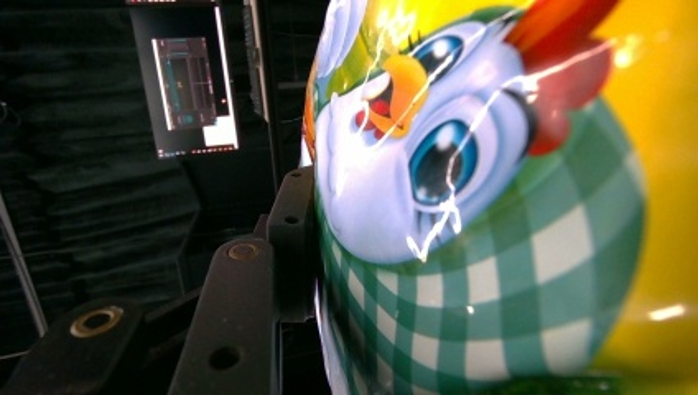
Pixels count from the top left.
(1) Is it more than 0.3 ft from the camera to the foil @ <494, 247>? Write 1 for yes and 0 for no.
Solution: 0
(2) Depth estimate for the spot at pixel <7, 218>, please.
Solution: 6.7 ft
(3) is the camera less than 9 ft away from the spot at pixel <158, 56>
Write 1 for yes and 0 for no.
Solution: 1
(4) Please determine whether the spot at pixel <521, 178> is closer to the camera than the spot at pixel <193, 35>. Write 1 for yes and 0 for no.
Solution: 1
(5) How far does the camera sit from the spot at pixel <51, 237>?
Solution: 7.0 ft
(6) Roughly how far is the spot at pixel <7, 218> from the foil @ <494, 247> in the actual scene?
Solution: 9.2 ft
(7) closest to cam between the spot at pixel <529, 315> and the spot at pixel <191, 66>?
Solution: the spot at pixel <529, 315>
